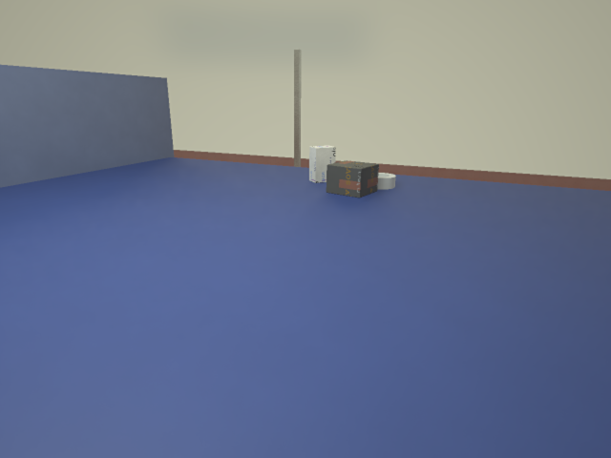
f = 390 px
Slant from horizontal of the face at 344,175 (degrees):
90
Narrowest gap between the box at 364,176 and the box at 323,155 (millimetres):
45
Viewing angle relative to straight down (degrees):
72
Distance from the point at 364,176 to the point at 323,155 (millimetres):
123
